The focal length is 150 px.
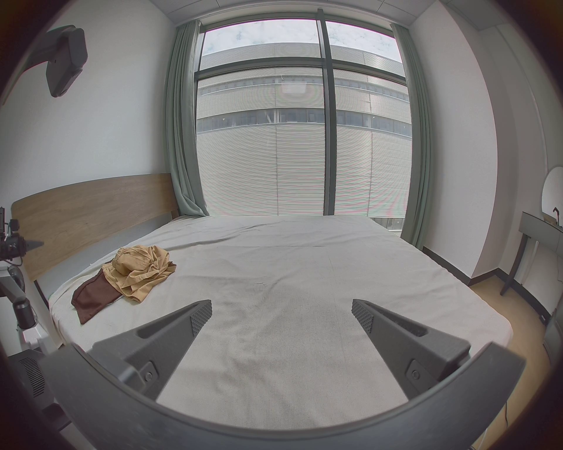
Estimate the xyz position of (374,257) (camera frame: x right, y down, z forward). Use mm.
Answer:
(444, 152, 651)

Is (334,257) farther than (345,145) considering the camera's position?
No

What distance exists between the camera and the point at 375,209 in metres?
1.436

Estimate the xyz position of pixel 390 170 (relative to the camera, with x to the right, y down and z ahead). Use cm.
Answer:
(112.5, -56.2, 131.1)

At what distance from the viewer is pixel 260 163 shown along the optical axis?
4.671 feet

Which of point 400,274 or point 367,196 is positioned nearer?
point 400,274

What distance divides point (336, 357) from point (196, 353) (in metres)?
0.319

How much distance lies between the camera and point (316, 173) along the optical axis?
4.796ft

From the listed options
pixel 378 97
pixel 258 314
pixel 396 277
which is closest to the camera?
pixel 258 314

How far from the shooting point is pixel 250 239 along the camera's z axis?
91.4 cm

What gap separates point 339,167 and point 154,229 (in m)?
1.847

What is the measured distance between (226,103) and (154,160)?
0.922 metres

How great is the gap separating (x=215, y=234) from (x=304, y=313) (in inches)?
32.13

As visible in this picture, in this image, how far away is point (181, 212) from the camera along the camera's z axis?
4.697 feet

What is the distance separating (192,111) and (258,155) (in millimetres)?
834

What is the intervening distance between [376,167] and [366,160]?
130 millimetres

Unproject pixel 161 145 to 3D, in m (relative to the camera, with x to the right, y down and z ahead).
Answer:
(-1.250, -0.830, 1.214)

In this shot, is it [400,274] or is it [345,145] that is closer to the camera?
[400,274]

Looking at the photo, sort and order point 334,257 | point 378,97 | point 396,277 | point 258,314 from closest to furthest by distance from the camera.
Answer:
1. point 258,314
2. point 396,277
3. point 334,257
4. point 378,97

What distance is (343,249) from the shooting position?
75.4cm

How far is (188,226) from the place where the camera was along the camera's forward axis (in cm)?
116.2

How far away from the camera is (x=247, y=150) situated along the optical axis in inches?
54.60

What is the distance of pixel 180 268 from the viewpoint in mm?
594
